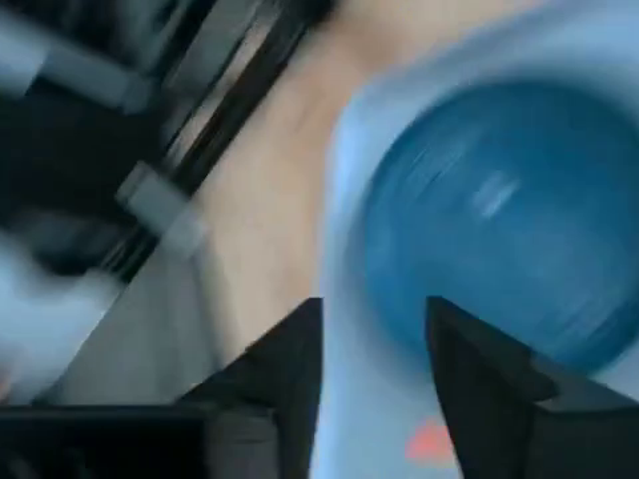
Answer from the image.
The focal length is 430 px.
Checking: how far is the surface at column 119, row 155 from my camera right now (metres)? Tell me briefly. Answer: It's about 0.670 m away.
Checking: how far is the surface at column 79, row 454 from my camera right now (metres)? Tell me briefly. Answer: It's about 0.036 m away.
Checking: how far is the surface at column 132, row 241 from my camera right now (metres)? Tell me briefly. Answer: It's about 0.841 m away.
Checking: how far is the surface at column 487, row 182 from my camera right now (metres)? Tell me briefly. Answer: It's about 0.353 m away.
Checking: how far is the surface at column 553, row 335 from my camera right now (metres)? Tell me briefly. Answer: It's about 0.277 m away.
